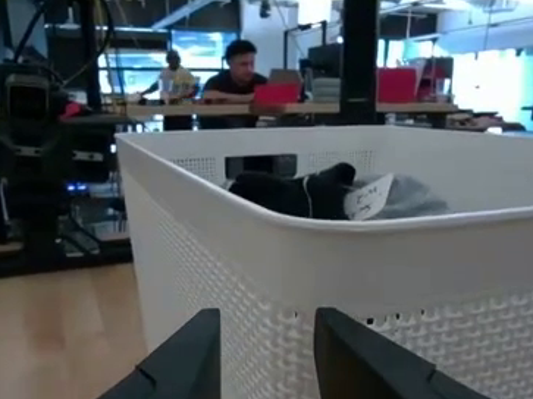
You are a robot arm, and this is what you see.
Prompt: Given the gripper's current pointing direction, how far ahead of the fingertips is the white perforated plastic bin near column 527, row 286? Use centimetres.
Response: 2.8 centimetres

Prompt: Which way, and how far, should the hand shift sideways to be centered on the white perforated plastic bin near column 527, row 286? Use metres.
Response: Right: 0.078 metres

